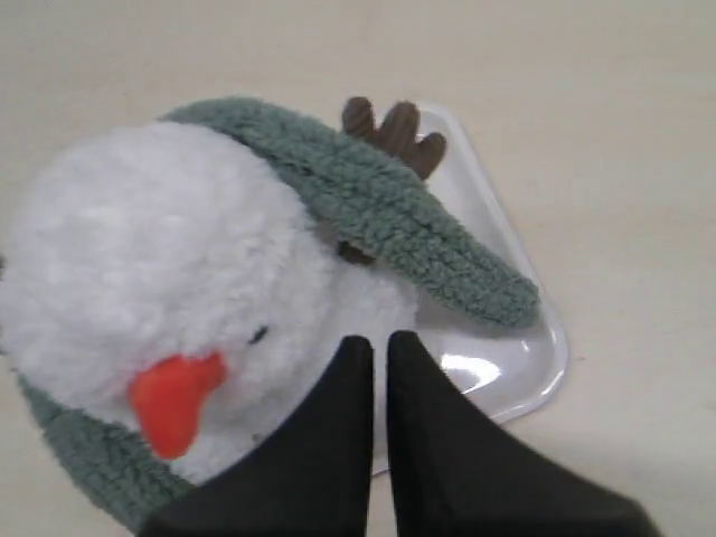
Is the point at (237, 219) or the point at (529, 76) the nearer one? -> the point at (237, 219)
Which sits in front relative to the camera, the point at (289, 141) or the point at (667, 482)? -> the point at (289, 141)
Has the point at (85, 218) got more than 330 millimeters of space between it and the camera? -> nope
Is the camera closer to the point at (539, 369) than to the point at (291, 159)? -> nope
